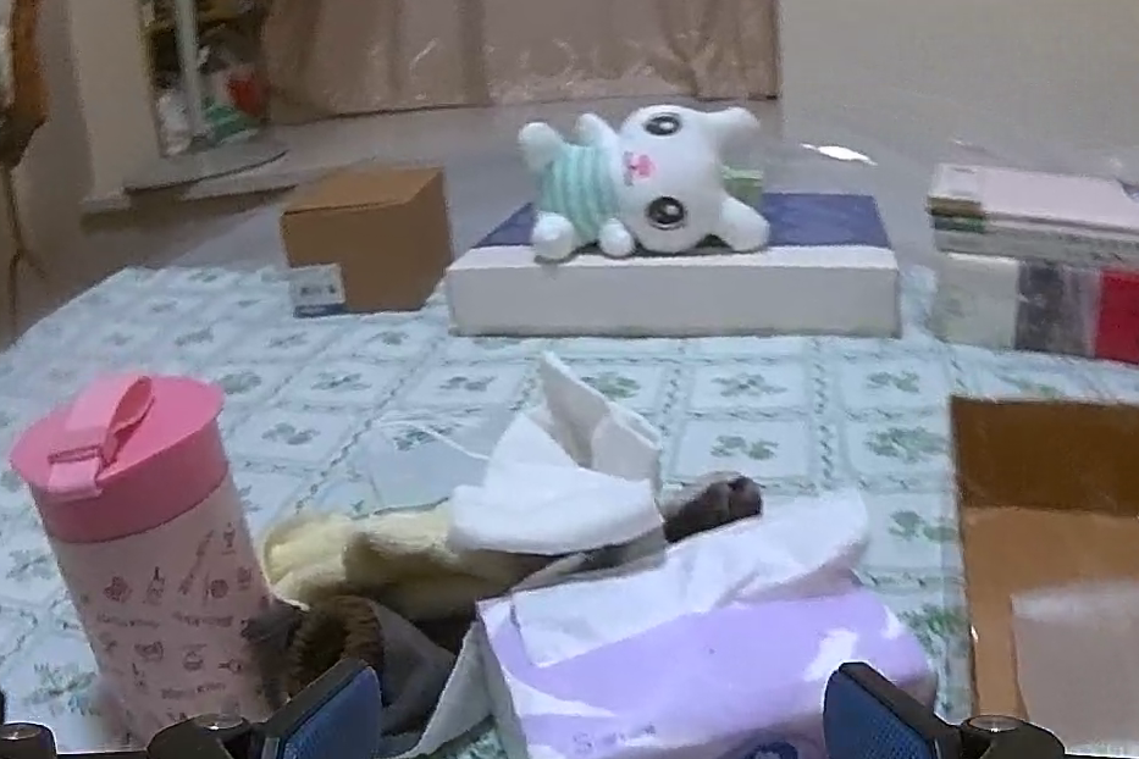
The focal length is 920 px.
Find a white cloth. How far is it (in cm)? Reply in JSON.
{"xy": [803, 548], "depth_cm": 30.9}
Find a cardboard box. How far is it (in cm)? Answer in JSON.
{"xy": [376, 222], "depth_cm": 78.0}
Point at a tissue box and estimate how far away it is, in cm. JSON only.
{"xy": [668, 746], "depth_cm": 25.8}
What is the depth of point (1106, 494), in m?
0.436
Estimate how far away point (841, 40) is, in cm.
138.0
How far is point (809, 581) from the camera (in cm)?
30.2
